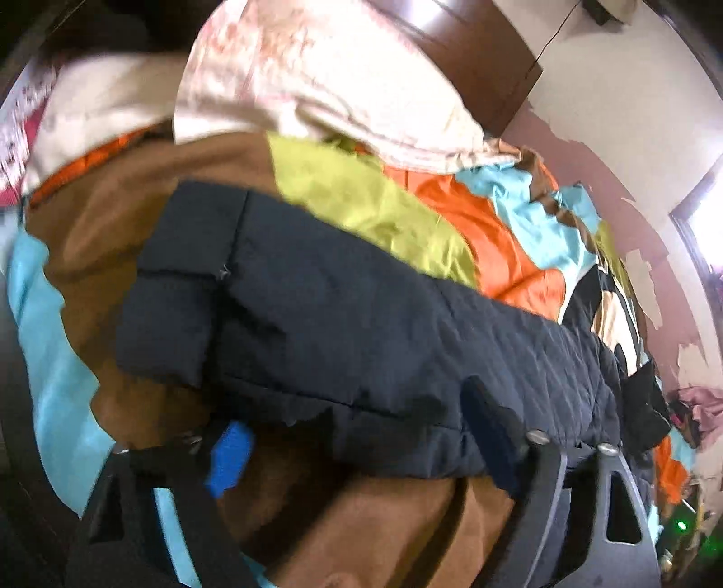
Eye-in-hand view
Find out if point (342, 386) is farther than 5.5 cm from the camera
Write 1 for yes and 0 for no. 1
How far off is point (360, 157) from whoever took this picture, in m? It's roughly 0.289 m from the lens.
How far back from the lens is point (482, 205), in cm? Looks like 41.5 cm.
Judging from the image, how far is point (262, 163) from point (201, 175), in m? My estimate is 0.045 m.
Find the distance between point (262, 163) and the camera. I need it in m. The camera is 0.167 m from point (262, 163).
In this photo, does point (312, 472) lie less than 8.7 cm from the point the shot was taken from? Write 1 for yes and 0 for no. 0
